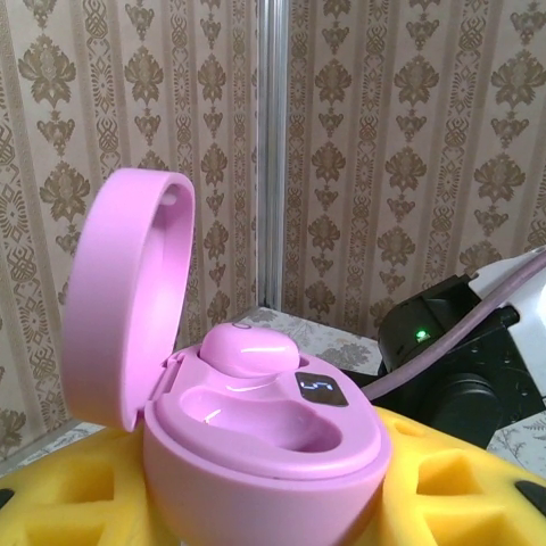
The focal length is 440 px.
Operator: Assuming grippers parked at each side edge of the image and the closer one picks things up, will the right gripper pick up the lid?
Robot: No.
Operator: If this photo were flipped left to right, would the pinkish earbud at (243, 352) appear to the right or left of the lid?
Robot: Left.
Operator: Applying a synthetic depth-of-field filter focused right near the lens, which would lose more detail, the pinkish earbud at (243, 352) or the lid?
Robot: The pinkish earbud.
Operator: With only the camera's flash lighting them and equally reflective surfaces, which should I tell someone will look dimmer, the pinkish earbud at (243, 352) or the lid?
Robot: The pinkish earbud.
